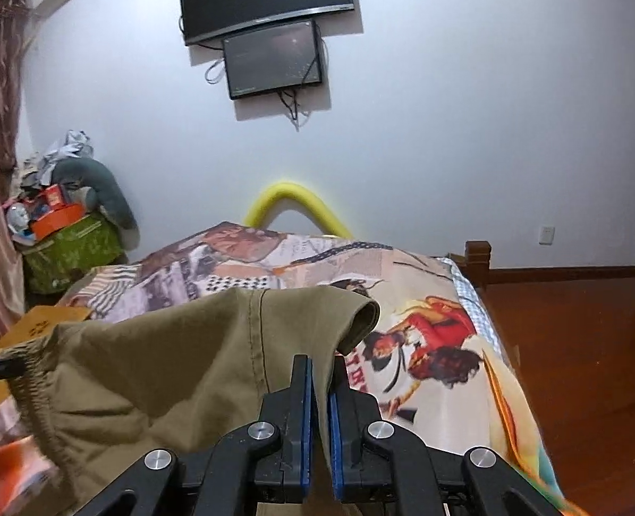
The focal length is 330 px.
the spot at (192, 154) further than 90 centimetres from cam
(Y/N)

Y

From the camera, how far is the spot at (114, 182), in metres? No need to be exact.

1.44 metres

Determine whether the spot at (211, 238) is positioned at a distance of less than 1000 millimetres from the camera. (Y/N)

Y

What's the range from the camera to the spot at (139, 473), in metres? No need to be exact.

0.05 metres

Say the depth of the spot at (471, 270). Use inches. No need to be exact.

31 inches

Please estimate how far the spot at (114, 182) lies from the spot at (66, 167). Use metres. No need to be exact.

0.30 metres

